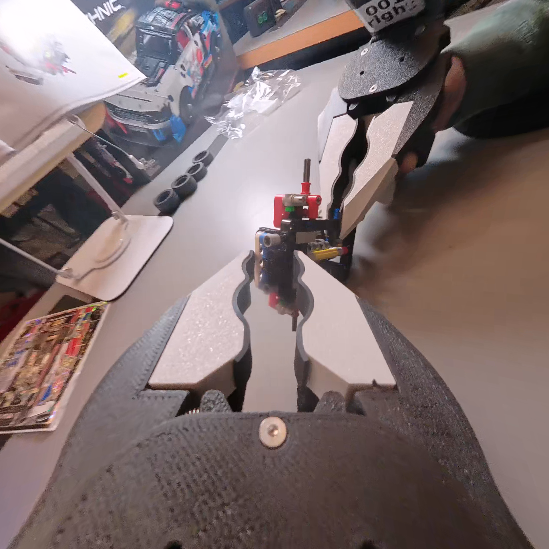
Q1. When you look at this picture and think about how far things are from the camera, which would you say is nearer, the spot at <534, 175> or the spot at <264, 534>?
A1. spot at <264, 534>

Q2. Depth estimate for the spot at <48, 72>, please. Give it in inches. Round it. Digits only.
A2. 12

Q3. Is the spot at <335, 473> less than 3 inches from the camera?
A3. yes

